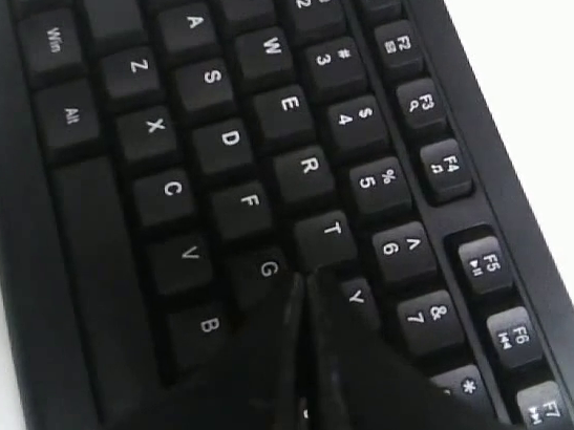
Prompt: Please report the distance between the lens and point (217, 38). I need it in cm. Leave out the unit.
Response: 15.3

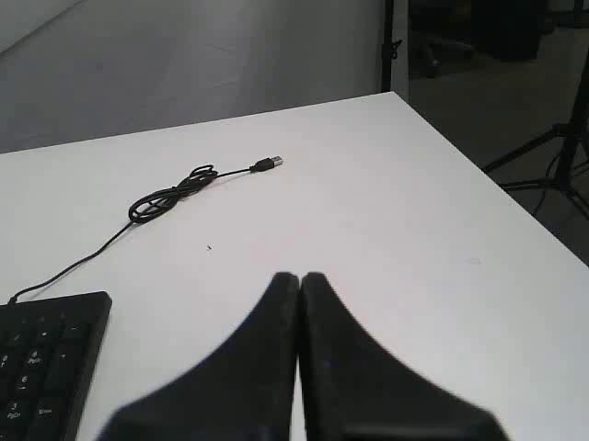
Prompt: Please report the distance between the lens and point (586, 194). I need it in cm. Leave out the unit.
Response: 158.2

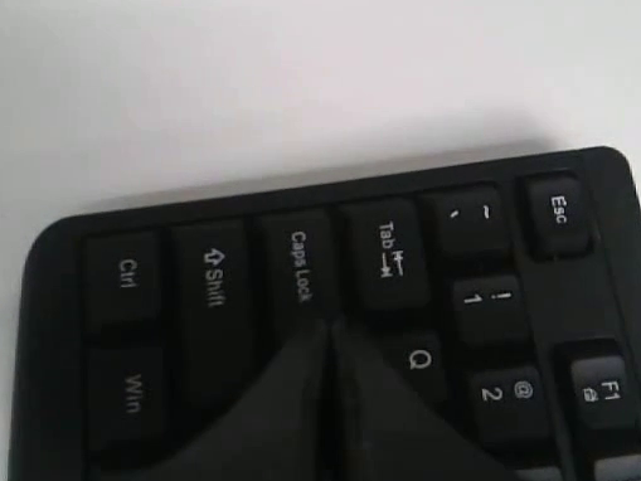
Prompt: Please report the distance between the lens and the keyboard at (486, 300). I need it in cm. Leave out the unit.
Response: 13.4

